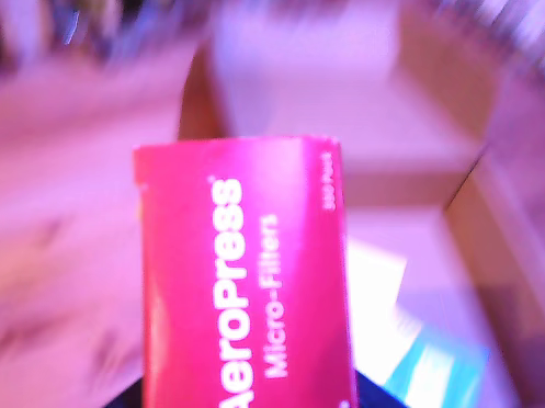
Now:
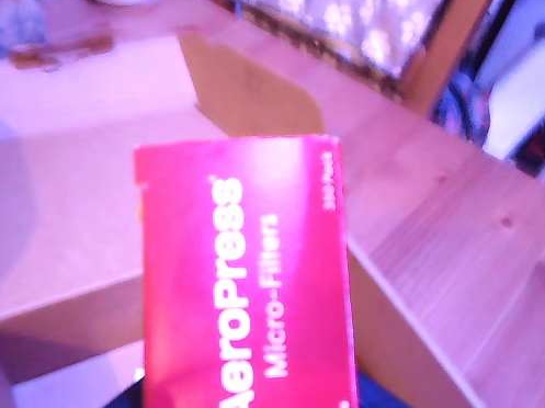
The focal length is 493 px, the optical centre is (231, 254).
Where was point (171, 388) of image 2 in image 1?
moved
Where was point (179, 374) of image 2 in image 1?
moved
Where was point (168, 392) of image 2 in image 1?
moved
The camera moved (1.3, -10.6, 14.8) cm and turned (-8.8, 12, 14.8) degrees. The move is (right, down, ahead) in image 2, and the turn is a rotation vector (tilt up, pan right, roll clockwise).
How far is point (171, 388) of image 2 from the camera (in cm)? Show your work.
Same point in image 1: it moved, so can't triangulate
Depth by eye ~ 7.8 cm
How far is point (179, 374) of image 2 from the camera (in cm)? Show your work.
Same point in image 1: it moved, so can't triangulate
Depth by eye ~ 7.9 cm
